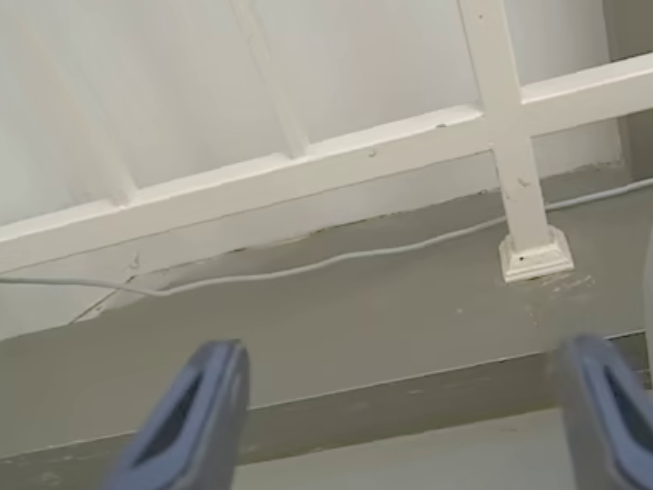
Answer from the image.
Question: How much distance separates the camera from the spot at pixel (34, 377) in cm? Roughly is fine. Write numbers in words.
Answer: ninety-six centimetres

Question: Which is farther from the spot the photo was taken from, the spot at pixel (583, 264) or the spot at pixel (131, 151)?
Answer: the spot at pixel (131, 151)

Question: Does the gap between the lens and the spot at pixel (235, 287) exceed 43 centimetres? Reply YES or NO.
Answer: YES

